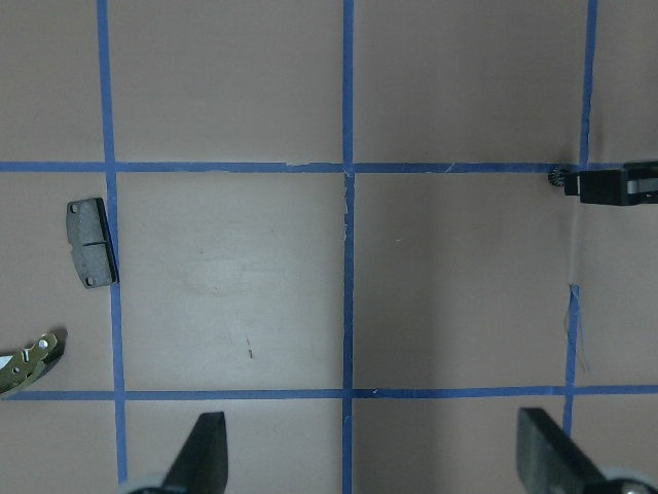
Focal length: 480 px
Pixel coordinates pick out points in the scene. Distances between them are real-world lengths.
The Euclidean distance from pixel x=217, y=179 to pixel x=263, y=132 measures 3 inches.
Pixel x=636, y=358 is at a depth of 20 inches.
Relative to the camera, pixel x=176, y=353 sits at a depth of 20 inches.
